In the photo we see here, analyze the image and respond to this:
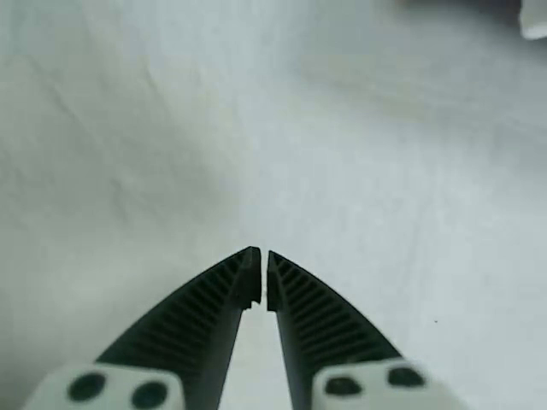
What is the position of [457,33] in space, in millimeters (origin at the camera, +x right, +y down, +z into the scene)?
(75, -73, 165)

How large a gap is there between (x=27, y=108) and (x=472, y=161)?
186mm

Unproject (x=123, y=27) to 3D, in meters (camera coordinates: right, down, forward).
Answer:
(-0.064, -0.071, 0.155)

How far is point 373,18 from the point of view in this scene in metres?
0.16

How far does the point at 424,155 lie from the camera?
0.17m

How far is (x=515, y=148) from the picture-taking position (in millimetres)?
169

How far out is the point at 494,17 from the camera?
16.5 centimetres

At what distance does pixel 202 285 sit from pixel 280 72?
9.6 centimetres

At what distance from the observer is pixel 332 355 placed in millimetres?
84

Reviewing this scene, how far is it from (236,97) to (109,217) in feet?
0.24

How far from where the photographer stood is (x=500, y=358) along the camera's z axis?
176mm

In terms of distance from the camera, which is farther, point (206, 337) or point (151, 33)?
point (151, 33)

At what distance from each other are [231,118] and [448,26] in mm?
100

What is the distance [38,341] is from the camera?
16.1 centimetres

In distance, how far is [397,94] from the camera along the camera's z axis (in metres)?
0.16

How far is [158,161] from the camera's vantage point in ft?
0.52

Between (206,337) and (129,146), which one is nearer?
(206,337)

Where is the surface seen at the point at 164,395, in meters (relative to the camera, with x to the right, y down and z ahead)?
(-0.022, 0.035, 0.071)

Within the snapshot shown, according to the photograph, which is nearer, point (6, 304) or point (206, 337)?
point (206, 337)

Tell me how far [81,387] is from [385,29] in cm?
16.2

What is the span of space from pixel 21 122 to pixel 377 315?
0.17m
